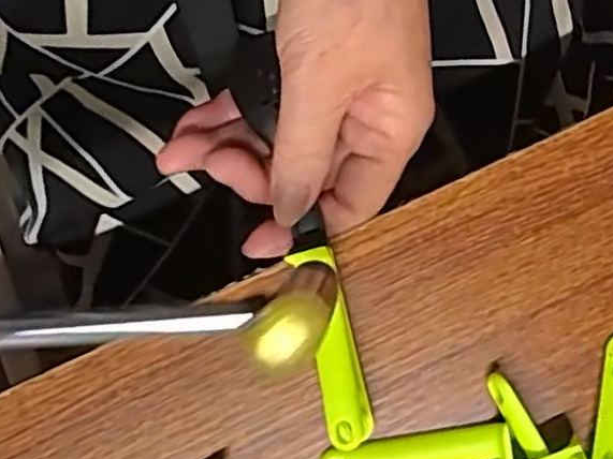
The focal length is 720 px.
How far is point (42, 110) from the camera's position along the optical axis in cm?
44.3

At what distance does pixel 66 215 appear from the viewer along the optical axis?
46.9 cm

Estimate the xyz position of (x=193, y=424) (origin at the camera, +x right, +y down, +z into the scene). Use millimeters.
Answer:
(-42, 77, 308)

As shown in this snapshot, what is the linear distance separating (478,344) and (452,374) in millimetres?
16

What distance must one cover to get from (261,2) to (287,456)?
0.209m

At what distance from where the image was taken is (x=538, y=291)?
0.288m

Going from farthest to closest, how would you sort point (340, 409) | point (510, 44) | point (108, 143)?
point (108, 143) → point (510, 44) → point (340, 409)

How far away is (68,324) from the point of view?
0.243 m

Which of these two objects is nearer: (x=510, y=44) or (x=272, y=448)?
(x=272, y=448)

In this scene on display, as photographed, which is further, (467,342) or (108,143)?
(108,143)

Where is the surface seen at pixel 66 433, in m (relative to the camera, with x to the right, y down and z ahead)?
(-0.092, 0.080, 0.316)

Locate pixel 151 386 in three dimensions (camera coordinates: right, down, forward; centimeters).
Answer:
(-5.9, 6.2, 31.2)

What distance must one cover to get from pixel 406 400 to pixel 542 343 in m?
0.060

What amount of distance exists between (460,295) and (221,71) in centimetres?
16.0

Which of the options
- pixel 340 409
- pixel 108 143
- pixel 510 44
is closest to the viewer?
pixel 340 409

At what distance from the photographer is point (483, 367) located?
292mm

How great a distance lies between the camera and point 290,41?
0.857ft

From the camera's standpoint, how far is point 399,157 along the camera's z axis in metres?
0.282

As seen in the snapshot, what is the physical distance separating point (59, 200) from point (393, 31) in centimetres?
27.9

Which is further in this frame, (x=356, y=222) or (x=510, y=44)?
(x=510, y=44)

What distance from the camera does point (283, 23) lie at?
0.262 metres

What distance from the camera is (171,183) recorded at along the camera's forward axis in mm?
454

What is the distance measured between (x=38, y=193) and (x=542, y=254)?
31.5 centimetres
